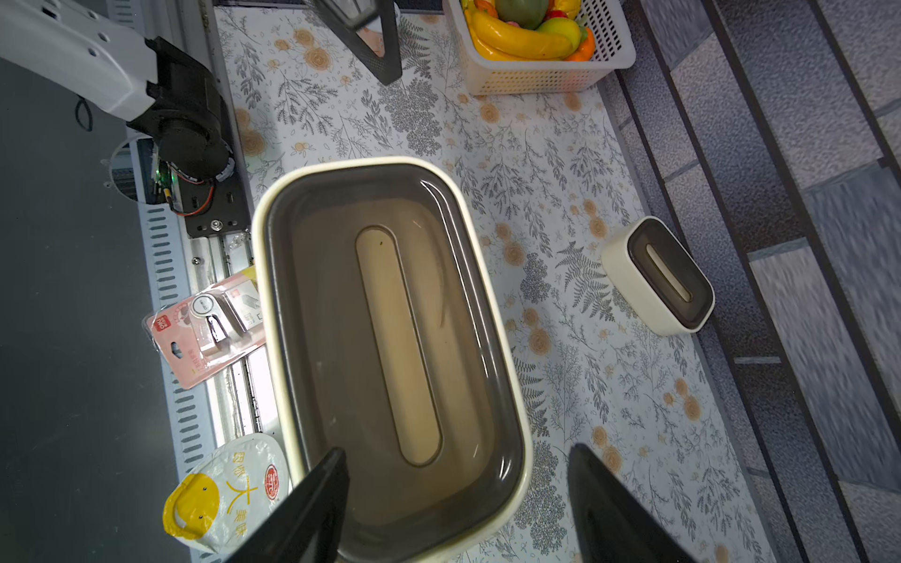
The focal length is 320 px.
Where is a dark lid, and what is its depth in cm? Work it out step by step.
Position in the image: (392, 354)
Opposite edges: (288, 381), (497, 337)
Size in the image = sqrt((497 - 288)**2 + (381 - 337)**2) = 214 px
Physical size ~ 11.4 cm
Depth = focal length * physical size / size in the image = 320 * 11.4 / 214 = 17.0 cm
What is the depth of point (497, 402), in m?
0.18
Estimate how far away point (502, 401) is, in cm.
18.3
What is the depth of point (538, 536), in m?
0.47
